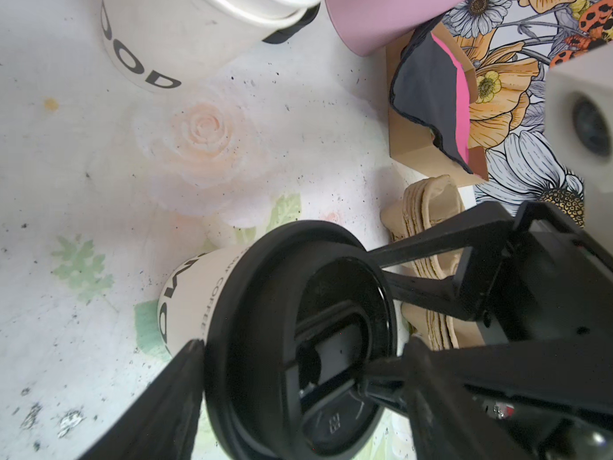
Which is horizontally closer to the right edge of the image, the black lid seen at <289, 324> or the white paper cup seen at <175, 30>? Answer: the black lid
If this photo were cut into a left photo and a right photo, which one, right or left, would the white paper cup seen at <175, 30> mostly fit into? Answer: left
